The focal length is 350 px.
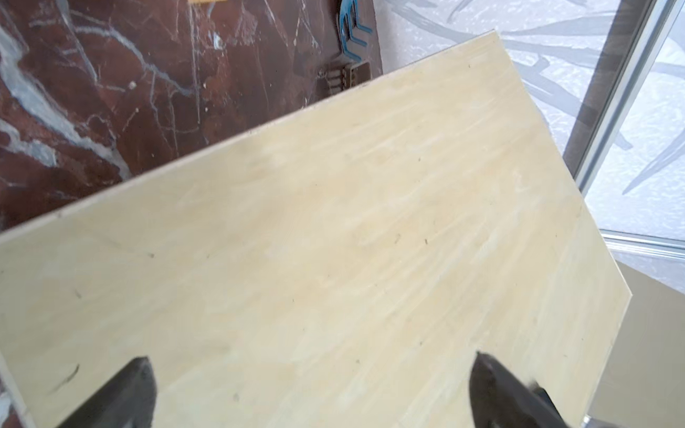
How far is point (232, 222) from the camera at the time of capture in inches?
7.04

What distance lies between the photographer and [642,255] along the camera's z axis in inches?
35.43

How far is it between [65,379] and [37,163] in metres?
0.09

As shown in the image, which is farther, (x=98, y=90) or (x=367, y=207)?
(x=367, y=207)

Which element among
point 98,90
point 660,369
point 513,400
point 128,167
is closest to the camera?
point 513,400

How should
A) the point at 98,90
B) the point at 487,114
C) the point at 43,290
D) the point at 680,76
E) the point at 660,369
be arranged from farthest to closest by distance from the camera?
the point at 680,76 > the point at 660,369 > the point at 487,114 > the point at 98,90 > the point at 43,290

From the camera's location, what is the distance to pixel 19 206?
141 mm

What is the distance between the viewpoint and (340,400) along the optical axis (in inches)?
7.71

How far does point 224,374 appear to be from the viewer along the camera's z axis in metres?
0.17

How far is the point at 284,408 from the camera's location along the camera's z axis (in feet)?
0.59

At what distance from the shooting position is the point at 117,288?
14.6 cm

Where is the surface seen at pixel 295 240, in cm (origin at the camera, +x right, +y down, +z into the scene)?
(-2.7, 1.3, 19.7)

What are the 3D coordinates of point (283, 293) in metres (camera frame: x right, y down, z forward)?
(-0.032, 0.038, 0.188)

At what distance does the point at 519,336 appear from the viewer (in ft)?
0.95

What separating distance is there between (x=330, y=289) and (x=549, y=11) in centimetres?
57.2

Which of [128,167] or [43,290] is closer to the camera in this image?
[43,290]

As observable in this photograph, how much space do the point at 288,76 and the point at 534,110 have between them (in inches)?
10.27

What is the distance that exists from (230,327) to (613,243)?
1.01 m

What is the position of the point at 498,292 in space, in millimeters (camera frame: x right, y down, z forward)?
(116, 54, 287)

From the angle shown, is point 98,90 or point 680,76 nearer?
point 98,90

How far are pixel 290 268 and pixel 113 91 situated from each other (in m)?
0.13

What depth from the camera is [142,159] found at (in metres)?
0.20

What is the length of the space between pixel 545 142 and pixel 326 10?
0.28 m
